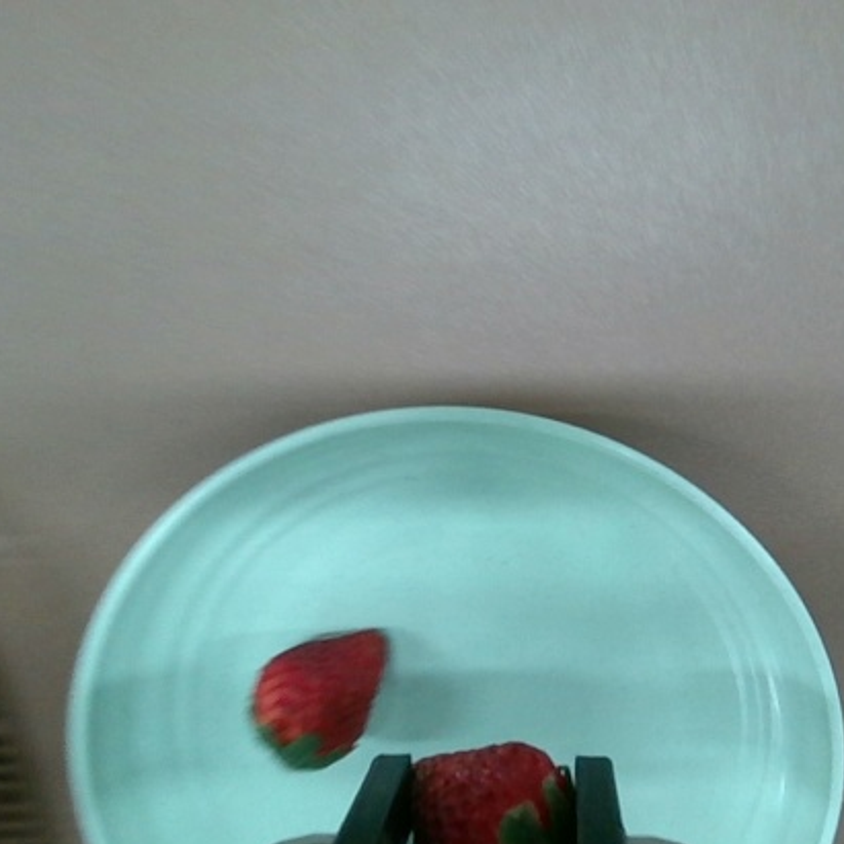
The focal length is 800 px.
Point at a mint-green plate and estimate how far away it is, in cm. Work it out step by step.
Location: (571, 604)
Opposite edges: (80, 650), (822, 647)
Apparent size = √((822 - 80)² + (650 - 647)²) = 742 px
Actual size ≈ 18.2 cm
Distance = focal length × actual size / apparent size = 800 × 18.2 / 742 = 19.6 cm
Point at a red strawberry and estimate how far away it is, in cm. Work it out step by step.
Location: (317, 688)
Opposite edges: (290, 765), (334, 635)
Apparent size = √((334 - 290)² + (765 - 635)²) = 137 px
Actual size ≈ 3.4 cm
Distance = focal length × actual size / apparent size = 800 × 3.4 / 137 = 19.9 cm
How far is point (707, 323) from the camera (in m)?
0.201
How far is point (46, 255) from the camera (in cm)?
19.7
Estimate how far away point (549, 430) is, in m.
0.183
